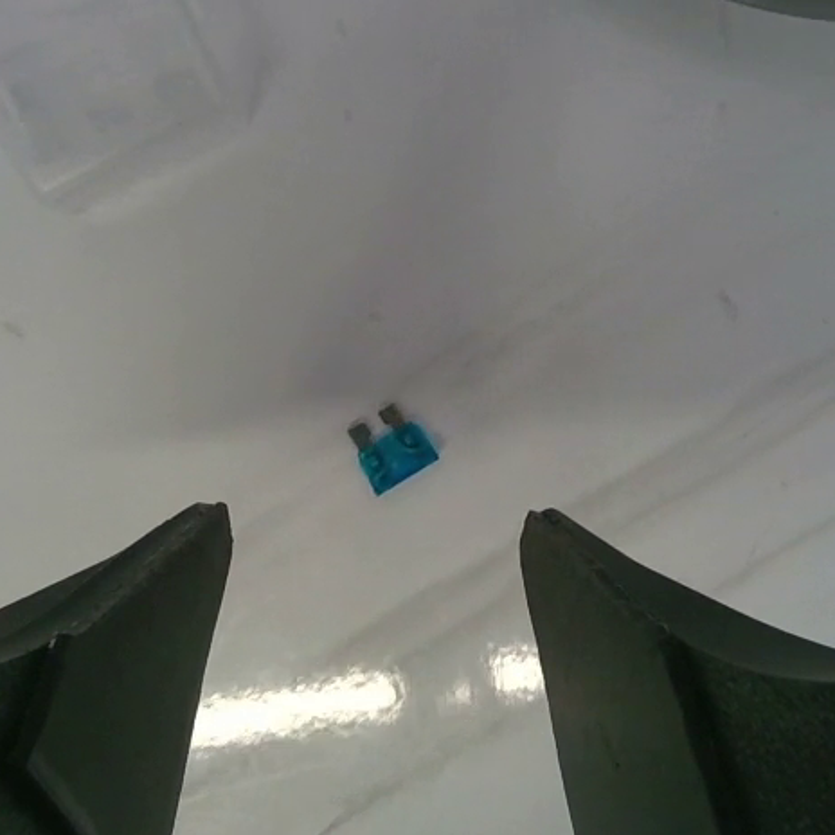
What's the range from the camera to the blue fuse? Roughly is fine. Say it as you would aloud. eighteen centimetres
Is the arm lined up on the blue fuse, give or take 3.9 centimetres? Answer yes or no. yes
